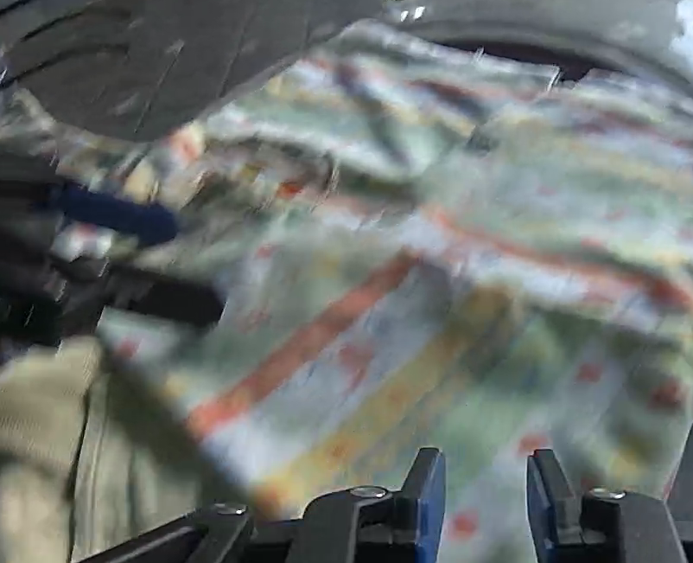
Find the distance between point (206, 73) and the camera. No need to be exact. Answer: It's roughly 0.48 metres from the lens.
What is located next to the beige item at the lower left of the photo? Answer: A multicoloured striped cloth lies next to the beige item.
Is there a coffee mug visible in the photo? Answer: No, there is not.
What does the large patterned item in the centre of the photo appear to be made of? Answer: It appears to be made of woven fabric.
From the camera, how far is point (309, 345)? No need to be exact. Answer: That's 0.23 metres.
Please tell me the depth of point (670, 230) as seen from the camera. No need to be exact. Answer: Its depth is about 0.27 metres.
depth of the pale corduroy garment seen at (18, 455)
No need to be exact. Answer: Somewhere near 0.21 metres.
